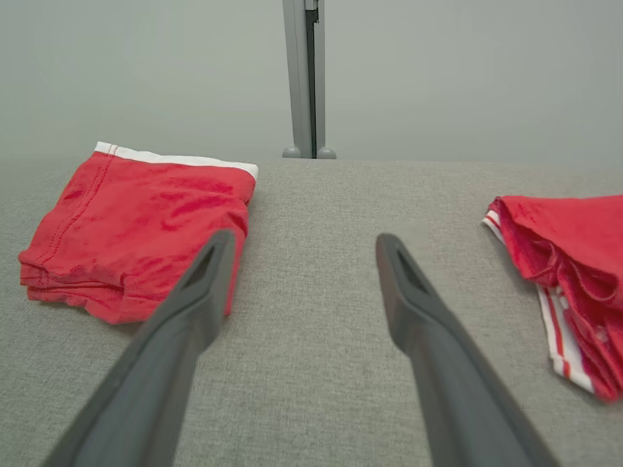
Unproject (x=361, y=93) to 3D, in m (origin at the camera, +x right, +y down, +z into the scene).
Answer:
(0.089, -0.251, 0.633)

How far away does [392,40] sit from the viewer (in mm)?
574

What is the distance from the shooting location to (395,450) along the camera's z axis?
172mm

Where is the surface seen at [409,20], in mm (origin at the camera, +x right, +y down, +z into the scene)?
(155, -337, 553)

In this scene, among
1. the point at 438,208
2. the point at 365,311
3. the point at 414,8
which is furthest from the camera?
the point at 414,8

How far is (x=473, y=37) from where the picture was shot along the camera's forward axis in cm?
55.4

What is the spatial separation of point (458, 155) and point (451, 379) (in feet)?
2.244

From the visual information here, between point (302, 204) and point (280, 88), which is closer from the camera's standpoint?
point (302, 204)

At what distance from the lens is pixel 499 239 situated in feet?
0.926

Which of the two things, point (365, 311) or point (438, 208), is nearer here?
point (365, 311)

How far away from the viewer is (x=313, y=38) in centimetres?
60.0

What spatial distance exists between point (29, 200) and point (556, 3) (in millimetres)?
739

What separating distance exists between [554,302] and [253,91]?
0.589 meters

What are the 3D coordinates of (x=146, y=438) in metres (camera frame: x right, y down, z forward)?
(-0.026, 0.032, 0.056)

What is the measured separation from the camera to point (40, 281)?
23.1cm

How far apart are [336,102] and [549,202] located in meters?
0.459

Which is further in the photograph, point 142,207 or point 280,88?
point 280,88

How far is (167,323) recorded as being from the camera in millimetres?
74

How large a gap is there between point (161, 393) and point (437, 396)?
0.161 ft

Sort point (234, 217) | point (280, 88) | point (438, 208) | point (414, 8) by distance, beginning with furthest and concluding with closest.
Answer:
point (280, 88)
point (414, 8)
point (438, 208)
point (234, 217)

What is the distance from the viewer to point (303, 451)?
0.173 meters

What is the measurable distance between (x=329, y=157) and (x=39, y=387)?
0.593 meters

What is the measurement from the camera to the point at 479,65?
0.578 m
